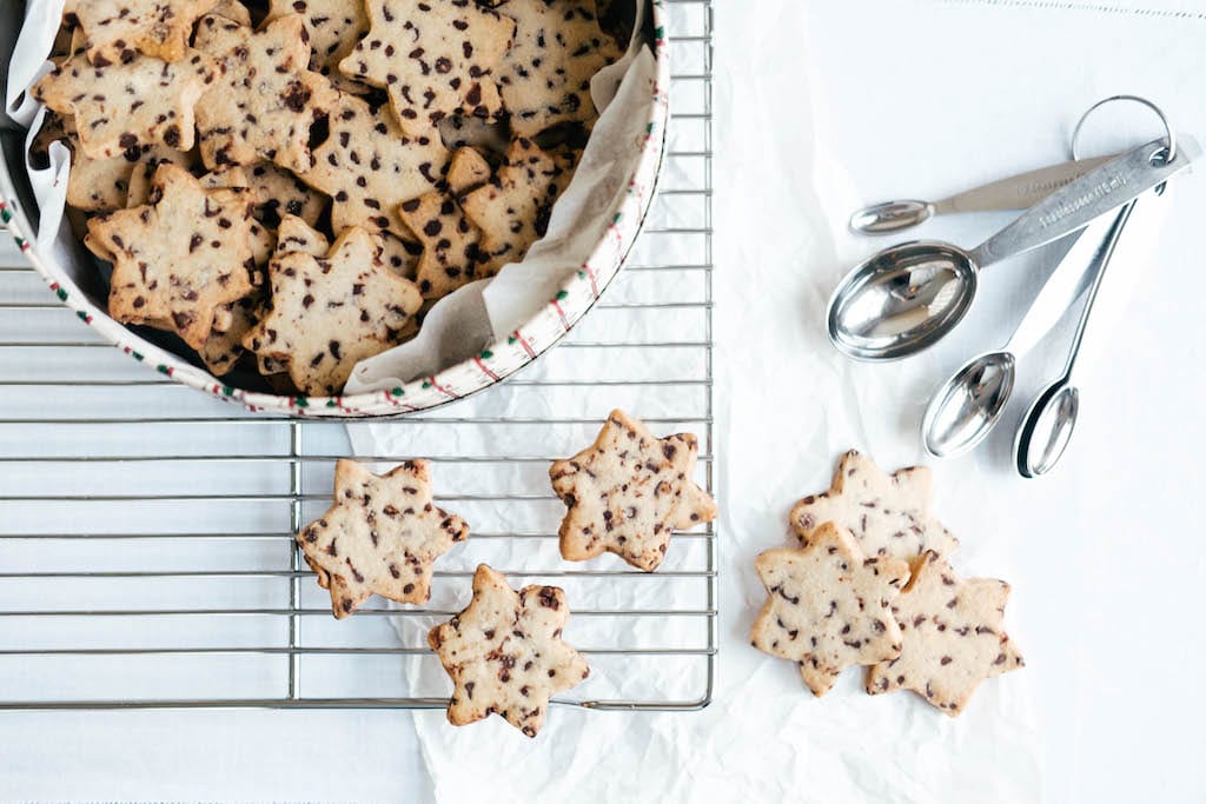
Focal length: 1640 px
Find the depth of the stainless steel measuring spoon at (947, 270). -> 54.5 centimetres from the camera.
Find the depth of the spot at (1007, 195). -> 55.1 centimetres from the camera.
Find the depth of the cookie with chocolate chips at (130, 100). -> 48.7 centimetres from the camera.
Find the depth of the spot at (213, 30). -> 49.8 centimetres from the camera.
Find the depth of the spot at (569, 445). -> 54.2 centimetres from the camera.
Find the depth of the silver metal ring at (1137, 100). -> 54.8 centimetres from the camera.
